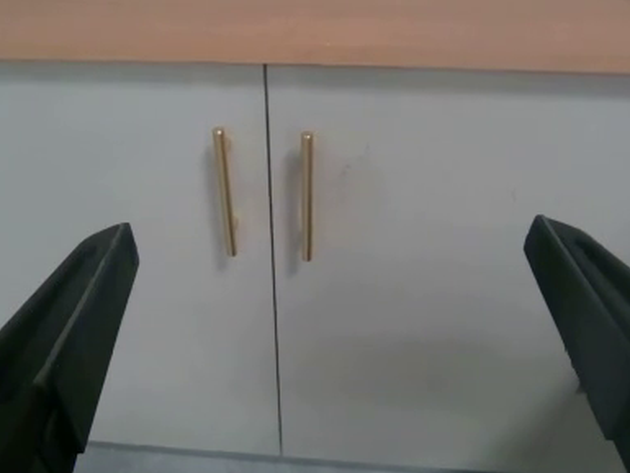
Operator: Could you estimate how far pixel 427,355 is from the camera, in cm?
Robot: 66.8 cm
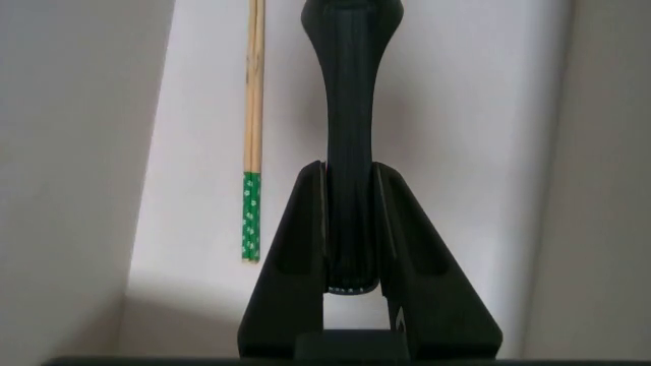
Operator: Could you estimate how far pixel 306,107 is from the camera, in cm?
Robot: 27.2 cm
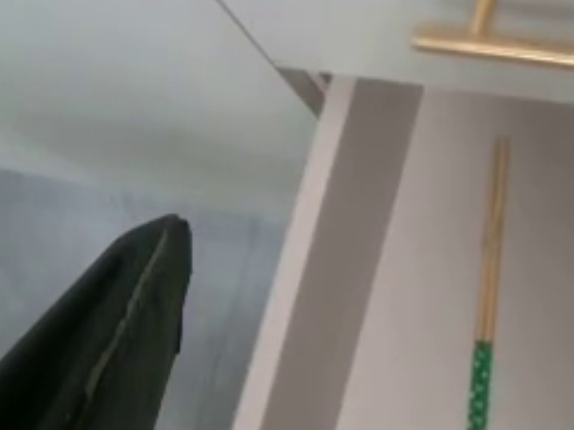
Operator: Could you estimate how far pixel 551,20 is from the camera, in cm?
Robot: 28.7 cm
